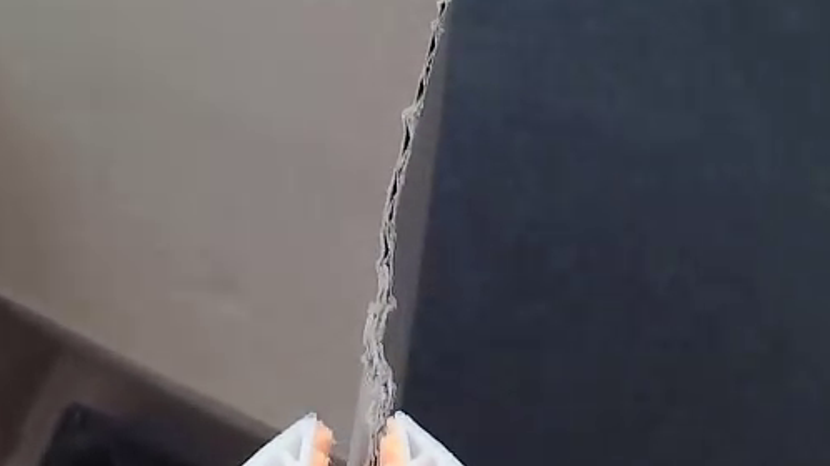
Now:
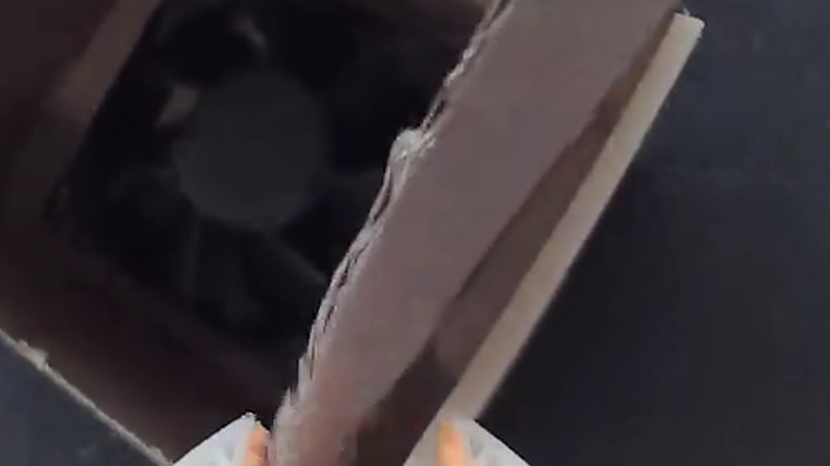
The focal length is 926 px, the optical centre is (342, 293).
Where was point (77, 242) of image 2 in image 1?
out of view
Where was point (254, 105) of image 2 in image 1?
out of view
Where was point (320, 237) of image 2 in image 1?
out of view
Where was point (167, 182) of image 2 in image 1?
out of view
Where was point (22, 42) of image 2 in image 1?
out of view
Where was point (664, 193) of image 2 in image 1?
out of view
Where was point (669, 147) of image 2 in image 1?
out of view
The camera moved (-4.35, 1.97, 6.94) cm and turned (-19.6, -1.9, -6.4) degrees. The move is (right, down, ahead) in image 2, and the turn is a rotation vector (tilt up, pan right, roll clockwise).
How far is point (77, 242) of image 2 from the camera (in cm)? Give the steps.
In image 1: out of view, so can't triangulate
Estimated depth ≈ 24.3 cm
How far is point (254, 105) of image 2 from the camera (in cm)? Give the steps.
In image 1: out of view, so can't triangulate
Estimated depth ≈ 23.3 cm
